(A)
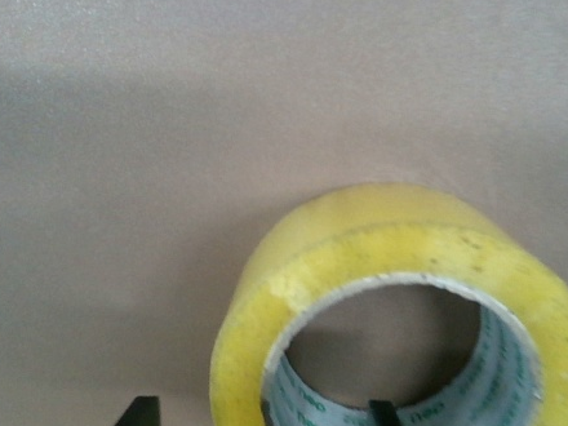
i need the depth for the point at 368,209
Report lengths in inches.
From the lens, the point at 368,209 is about 5.4 inches away.
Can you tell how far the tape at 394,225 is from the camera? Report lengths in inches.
The camera sees the tape at 394,225 at a depth of 4.8 inches.
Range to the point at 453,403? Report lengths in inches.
The point at 453,403 sits 6.7 inches from the camera.
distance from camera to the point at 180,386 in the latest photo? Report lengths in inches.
The distance from the camera to the point at 180,386 in the latest photo comes out to 7.5 inches.
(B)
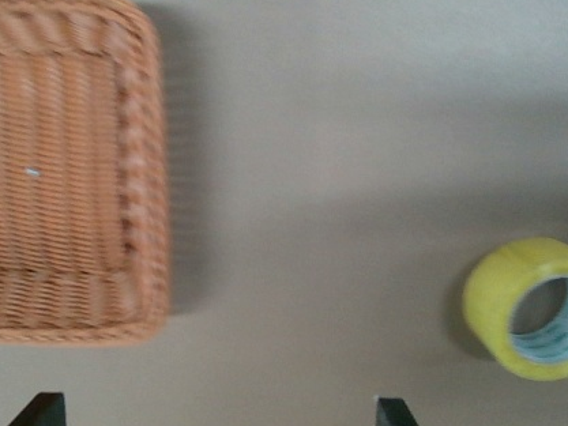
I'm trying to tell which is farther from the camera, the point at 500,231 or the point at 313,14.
Of the two, the point at 500,231 and the point at 313,14, the farther is the point at 500,231.
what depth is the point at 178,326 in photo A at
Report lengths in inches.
Measured from the camera, the point at 178,326 in photo A is 7.2 inches away.
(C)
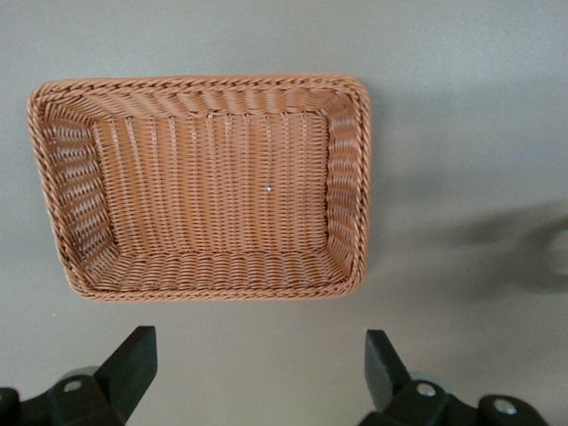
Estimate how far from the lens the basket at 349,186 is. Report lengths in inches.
Relative to the camera, the basket at 349,186 sits at a depth of 15.6 inches.
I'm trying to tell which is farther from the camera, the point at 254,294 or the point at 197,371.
Out of the point at 254,294 and the point at 197,371, the one further from the camera is the point at 197,371.
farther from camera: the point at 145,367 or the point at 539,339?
Between the point at 145,367 and the point at 539,339, the object deeper in the scene is the point at 539,339.
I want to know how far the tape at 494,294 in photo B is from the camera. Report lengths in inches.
The camera is separated from the tape at 494,294 in photo B by 16.6 inches.
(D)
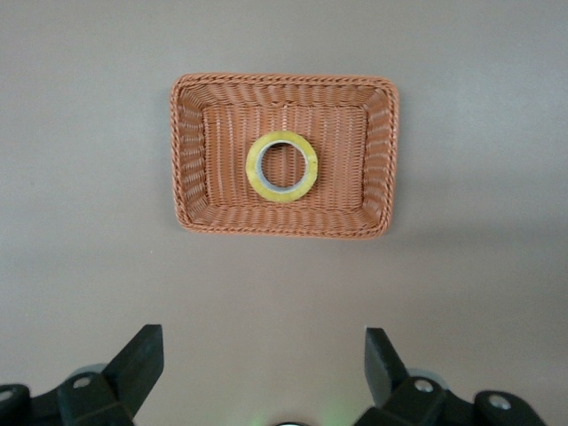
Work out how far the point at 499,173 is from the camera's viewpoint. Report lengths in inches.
In camera coordinates, the point at 499,173 has a depth of 22.6 inches.
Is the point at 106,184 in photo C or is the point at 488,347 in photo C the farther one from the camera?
As for the point at 106,184 in photo C and the point at 488,347 in photo C, the farther away is the point at 488,347 in photo C.
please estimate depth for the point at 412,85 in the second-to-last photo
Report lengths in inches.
The estimated depth of the point at 412,85 in the second-to-last photo from the camera is 15.9 inches.
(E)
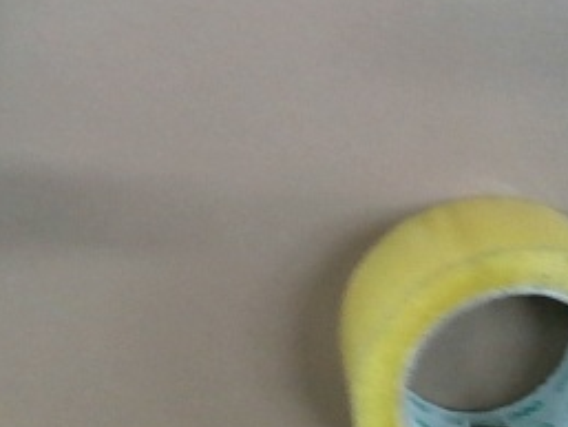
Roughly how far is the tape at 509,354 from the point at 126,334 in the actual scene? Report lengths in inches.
In the real scene, the tape at 509,354 and the point at 126,334 are separated by 5.9 inches, point to point.
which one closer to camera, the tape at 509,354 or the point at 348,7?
The tape at 509,354 and the point at 348,7 differ in depth, and the closer of them is the point at 348,7.
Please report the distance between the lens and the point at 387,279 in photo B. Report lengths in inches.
Seen from the camera, the point at 387,279 in photo B lies at a depth of 17.8 inches.
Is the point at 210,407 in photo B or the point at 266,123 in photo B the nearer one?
The nearer to the camera, of the point at 210,407 in photo B and the point at 266,123 in photo B, is the point at 266,123 in photo B.
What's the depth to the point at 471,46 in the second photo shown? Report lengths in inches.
The point at 471,46 in the second photo shown is at a depth of 16.0 inches.
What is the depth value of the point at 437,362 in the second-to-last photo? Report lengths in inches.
The estimated depth of the point at 437,362 in the second-to-last photo from the camera is 25.4 inches.
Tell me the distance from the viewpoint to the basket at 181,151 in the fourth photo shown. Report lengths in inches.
The distance from the camera to the basket at 181,151 in the fourth photo shown comes out to 21.4 inches.
